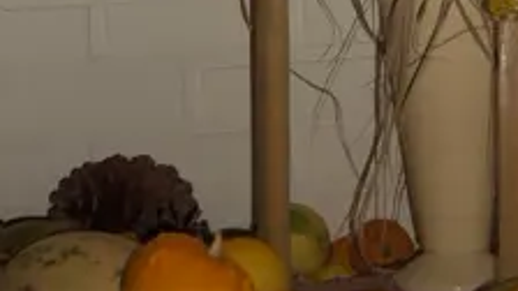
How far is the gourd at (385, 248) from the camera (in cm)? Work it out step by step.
Edge pixels: (348, 246), (415, 246)
True size ≈ 7.2 cm
Size in pixels = 415 - 348 = 67 px
Focal length ≈ 2140 px
Distance = focal length * true size / size in pixels = 2140 * 7.2 / 67 = 230.0 cm
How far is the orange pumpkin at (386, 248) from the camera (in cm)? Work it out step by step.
Edge pixels: (348, 248), (416, 248)
True size ≈ 7.3 cm
Size in pixels = 416 - 348 = 68 px
Distance = focal length * true size / size in pixels = 2140 * 7.3 / 68 = 229.7 cm
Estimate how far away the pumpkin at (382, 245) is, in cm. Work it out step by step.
Edge pixels: (348, 246), (415, 246)
True size ≈ 7.3 cm
Size in pixels = 415 - 348 = 67 px
Distance = focal length * true size / size in pixels = 2140 * 7.3 / 67 = 233.2 cm
